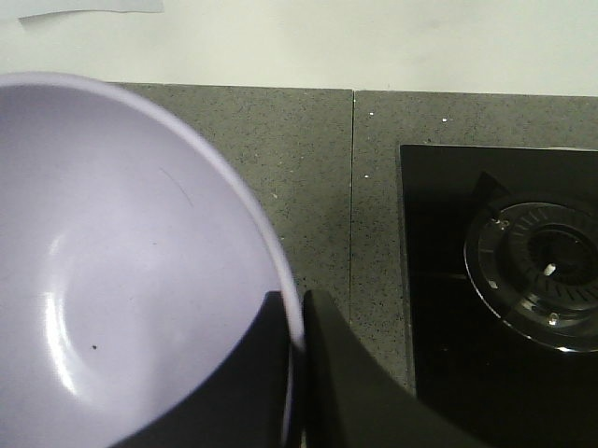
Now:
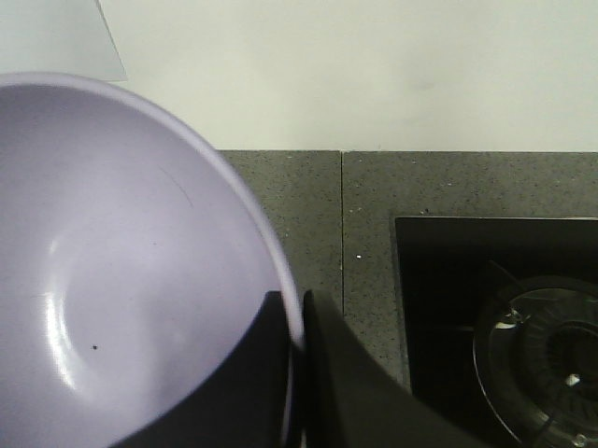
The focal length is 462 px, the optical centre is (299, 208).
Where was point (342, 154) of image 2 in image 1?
[354, 92]
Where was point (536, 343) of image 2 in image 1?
[520, 239]
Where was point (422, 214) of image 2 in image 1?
[425, 143]
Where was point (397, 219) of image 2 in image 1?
[402, 146]
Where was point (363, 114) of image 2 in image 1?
[375, 52]
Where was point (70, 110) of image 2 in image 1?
moved
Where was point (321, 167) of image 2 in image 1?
[335, 103]
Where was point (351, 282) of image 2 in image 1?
[359, 196]
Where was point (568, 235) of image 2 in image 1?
[555, 162]
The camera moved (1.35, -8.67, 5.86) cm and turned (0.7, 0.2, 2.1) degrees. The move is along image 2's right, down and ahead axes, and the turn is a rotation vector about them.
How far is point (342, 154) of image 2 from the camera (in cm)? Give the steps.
In image 1: (354, 92)
Lens distortion: small
Corrected for the turn = (354, 92) rotated by (-0.7, -0.2, -2.1) degrees = (348, 96)
Parallax in y = 96 - 154 = -58 px
Pixels from centre = 96 - 208 = -112 px
Depth = (focal length * move down - pixels from centre * move ahead) / parallax = (462 * (-8.67) - (-112) * 5.86) / (-58) = (-4005.54 - (-656.32)) / (-58) = -3349.22 / (-58) = 57.7 cm
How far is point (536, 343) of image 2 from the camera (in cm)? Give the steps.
In image 1: (520, 239)
Lens distortion: small
Corrected for the turn = (520, 239) rotated by (-0.7, -0.2, -2.1) degrees = (519, 237)
Parallax in y = 237 - 343 = -106 px
Pixels from centre = 237 - 208 = 29 px
Depth = (focal length * move down - pixels from centre * move ahead) / parallax = (462 * (-8.67) - 29 * 5.86) / (-106) = (-4005.54 - 169.94) / (-106) = -4175.48 / (-106) = 39.4 cm
